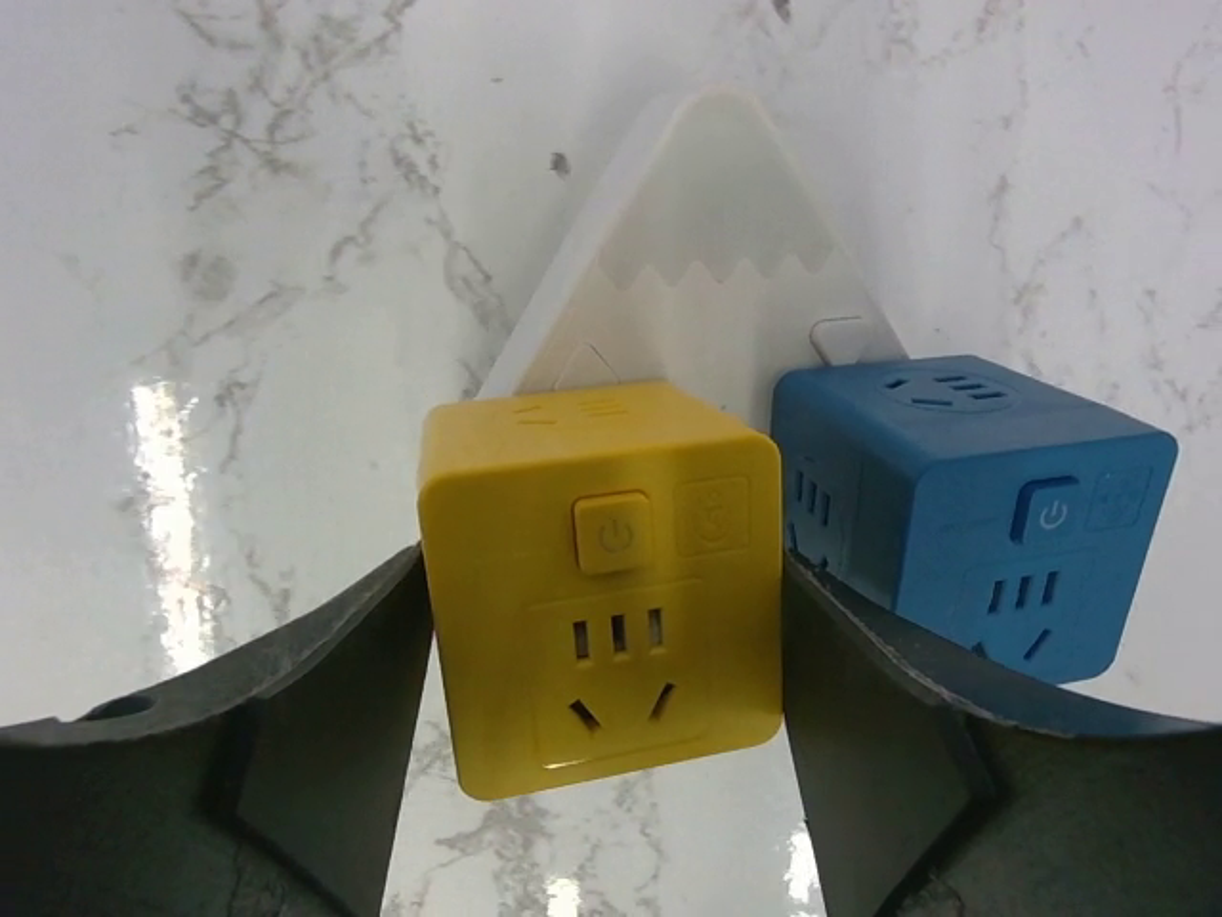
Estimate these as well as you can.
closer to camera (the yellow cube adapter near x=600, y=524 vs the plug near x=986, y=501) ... yellow cube adapter
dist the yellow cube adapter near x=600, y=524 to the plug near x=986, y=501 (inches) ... 3.1
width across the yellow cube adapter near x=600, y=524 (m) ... 0.059
